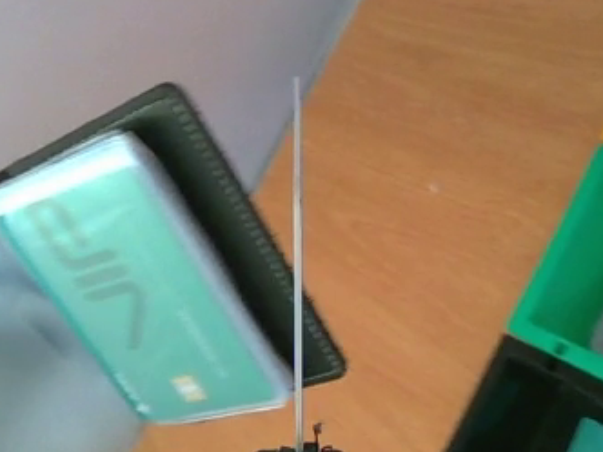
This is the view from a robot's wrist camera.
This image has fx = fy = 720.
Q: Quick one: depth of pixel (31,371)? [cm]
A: ~22.9 centimeters.
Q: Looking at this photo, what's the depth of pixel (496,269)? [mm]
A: ~511 millimeters.
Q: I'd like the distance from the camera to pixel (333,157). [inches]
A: ~26.2 inches.
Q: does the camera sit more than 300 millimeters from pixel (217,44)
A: Yes.
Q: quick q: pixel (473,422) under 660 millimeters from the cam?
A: Yes.
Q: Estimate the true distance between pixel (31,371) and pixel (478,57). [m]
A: ~0.469 meters.
